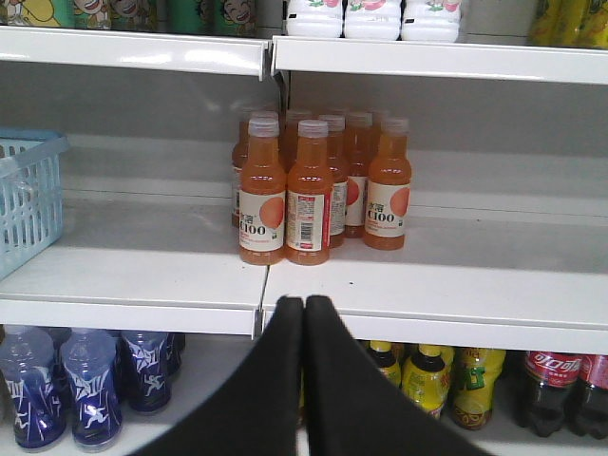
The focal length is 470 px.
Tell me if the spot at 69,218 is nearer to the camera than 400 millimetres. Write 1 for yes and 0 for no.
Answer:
0
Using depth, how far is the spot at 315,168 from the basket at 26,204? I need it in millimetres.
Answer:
370
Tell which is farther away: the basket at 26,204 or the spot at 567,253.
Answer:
spot at 567,253
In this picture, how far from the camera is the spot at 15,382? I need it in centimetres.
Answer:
66.2
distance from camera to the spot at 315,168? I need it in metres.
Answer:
0.619
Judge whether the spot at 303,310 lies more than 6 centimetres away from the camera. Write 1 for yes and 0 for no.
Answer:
1
